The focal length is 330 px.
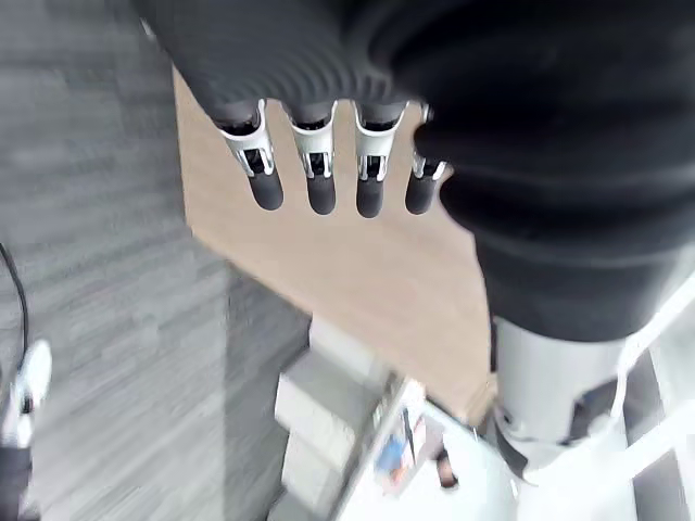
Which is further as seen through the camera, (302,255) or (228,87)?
(302,255)

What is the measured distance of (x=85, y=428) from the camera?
981 mm

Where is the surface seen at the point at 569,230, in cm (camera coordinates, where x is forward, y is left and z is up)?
(8.8, -5.6, 1.0)

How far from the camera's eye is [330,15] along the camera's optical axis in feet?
0.205

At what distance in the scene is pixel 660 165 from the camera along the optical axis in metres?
0.067

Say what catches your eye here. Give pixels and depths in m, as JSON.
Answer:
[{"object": "wood panel", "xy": [358, 270], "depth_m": 0.682}]

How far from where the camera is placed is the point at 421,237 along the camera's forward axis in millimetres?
570

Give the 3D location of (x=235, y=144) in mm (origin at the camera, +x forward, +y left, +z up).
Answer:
(113, 42, 43)

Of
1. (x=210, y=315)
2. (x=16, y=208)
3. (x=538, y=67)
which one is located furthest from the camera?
(x=210, y=315)

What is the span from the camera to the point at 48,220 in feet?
2.117

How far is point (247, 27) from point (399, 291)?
0.601 metres

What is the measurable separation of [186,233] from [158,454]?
105.5 centimetres

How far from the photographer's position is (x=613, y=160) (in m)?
0.067

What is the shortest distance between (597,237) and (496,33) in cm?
5.6

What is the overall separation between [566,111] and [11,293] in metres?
0.934

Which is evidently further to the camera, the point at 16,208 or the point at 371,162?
the point at 16,208

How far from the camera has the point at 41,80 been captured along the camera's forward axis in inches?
21.14

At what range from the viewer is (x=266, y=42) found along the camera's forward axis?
0.069 metres
